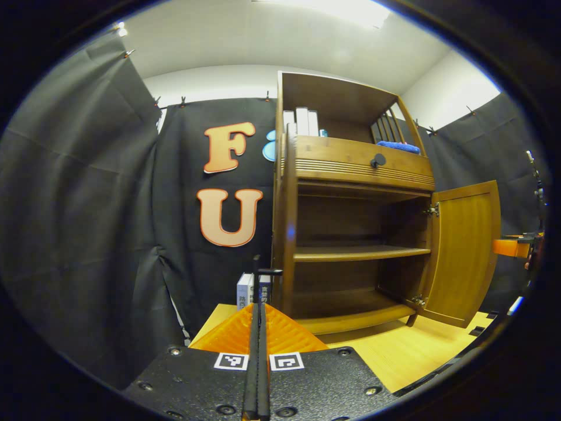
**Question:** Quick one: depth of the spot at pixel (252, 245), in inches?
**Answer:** 33.0 inches

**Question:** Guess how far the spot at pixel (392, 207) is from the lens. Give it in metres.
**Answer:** 0.746 metres

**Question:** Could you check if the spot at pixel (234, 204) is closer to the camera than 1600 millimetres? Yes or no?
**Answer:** Yes

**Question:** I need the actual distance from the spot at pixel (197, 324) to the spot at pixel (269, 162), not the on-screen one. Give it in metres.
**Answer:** 1.115 metres

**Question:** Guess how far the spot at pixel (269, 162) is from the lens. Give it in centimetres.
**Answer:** 84.9 centimetres

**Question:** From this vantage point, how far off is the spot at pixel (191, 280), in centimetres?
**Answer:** 85.6 centimetres

